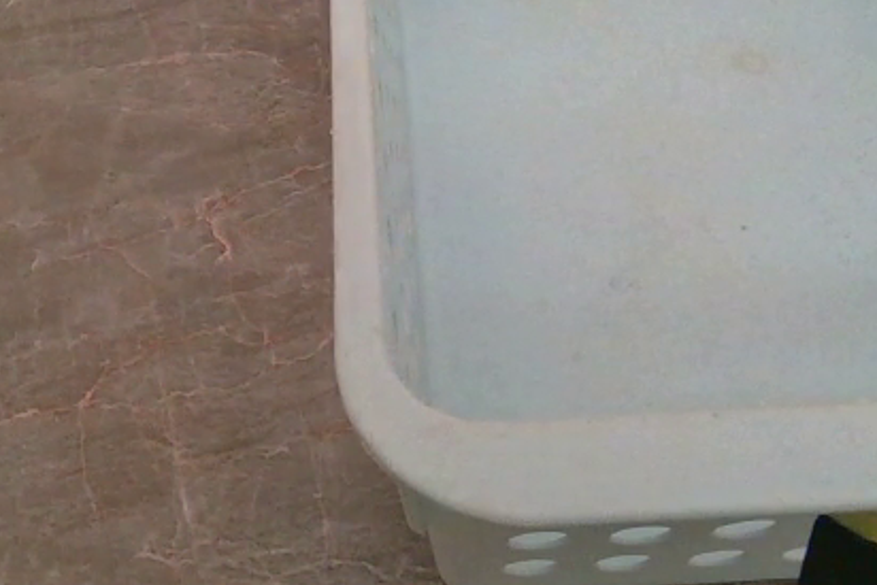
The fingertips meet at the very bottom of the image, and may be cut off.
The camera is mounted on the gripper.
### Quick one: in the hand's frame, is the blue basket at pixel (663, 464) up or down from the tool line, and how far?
Up: 0.019 metres.

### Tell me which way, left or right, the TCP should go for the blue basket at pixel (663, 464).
Right.

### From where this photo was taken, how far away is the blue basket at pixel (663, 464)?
0.079 metres.

